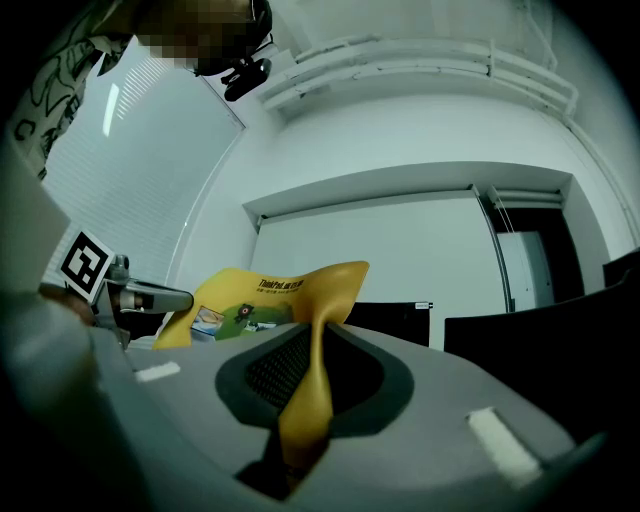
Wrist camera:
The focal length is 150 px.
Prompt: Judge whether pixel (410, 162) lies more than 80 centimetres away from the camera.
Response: No

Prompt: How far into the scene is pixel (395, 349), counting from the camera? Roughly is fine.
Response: 7 centimetres from the camera.

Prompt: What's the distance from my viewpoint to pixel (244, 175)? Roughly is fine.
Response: 90 centimetres from the camera.

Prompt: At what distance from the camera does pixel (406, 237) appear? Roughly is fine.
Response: It's about 59 centimetres away.

